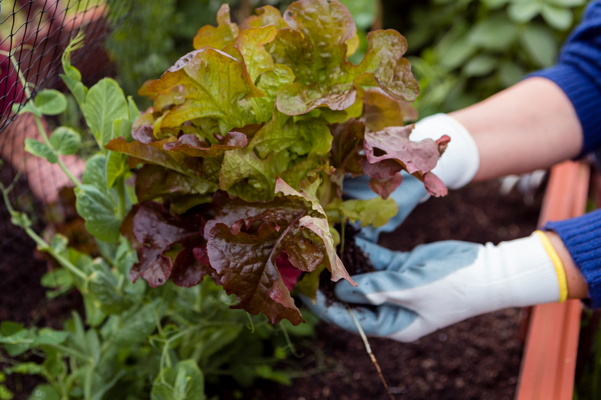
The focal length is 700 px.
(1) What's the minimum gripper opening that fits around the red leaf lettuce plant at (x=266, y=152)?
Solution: 27.0 cm
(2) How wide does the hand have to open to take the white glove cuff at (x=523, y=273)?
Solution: 8.2 cm
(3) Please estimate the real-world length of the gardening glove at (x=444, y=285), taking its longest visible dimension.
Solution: 22.4 cm
